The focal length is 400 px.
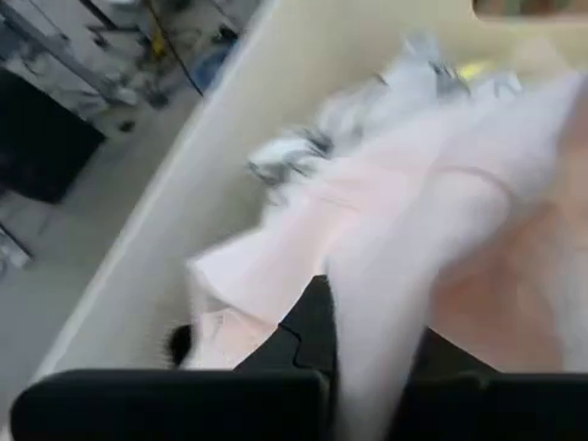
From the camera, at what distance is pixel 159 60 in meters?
2.363

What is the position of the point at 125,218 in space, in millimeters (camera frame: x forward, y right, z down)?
(1854, -778, -8)

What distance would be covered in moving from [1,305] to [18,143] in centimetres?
81.2

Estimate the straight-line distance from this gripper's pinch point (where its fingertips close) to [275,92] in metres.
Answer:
0.190

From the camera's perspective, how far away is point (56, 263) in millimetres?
1943

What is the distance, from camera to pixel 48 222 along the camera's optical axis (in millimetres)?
2140

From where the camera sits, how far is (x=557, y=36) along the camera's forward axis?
21.4 cm

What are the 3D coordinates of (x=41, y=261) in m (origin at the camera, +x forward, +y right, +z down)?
(2.008, -1.268, 0.206)

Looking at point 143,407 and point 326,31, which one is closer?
point 143,407

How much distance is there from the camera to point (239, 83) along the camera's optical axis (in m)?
0.249

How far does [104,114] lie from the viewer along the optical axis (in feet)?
7.788

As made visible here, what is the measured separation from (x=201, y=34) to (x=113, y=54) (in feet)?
2.605

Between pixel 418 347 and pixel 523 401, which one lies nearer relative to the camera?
pixel 523 401

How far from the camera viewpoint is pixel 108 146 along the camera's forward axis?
2.202 metres

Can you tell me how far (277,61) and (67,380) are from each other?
0.256 m

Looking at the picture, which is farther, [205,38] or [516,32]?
[205,38]

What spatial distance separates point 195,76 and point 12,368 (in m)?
1.617

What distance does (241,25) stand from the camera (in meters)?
2.120

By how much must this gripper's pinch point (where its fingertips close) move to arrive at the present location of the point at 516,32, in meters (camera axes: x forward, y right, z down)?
(0.115, 0.115, -0.129)

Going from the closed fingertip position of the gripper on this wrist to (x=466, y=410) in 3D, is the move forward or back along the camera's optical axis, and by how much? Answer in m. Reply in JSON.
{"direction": "back", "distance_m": 0.067}

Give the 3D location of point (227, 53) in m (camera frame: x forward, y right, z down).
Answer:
(2.053, -0.342, -0.860)

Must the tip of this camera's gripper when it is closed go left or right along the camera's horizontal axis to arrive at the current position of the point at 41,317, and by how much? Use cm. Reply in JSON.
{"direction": "left", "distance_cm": 116.0}

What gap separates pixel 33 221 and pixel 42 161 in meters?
0.362

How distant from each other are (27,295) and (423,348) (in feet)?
7.583

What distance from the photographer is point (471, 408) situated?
0.134ft

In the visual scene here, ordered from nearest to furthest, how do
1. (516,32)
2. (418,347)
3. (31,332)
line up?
(418,347)
(516,32)
(31,332)

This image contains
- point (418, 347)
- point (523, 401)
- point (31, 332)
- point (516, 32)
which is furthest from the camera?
point (31, 332)
